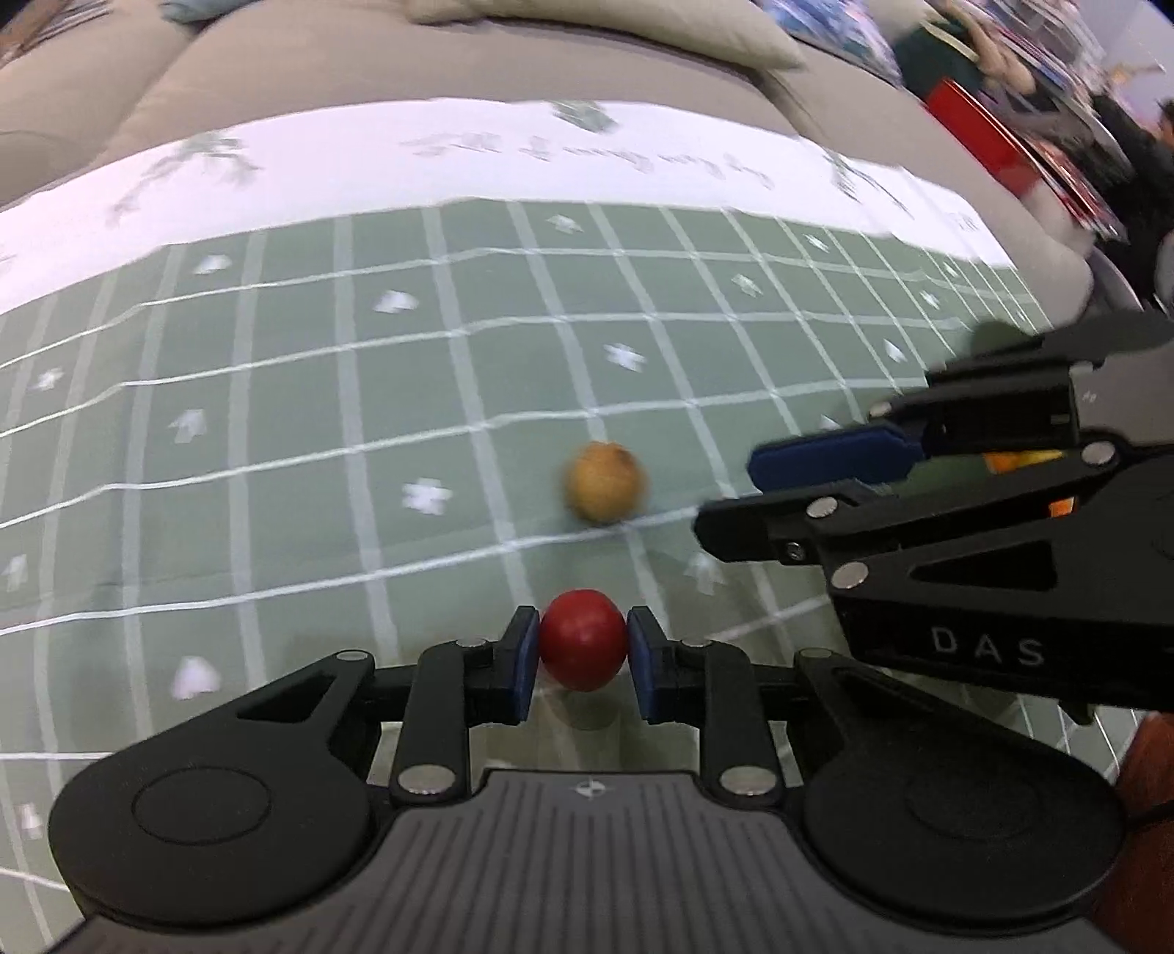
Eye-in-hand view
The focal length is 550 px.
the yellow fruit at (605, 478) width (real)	27 mm
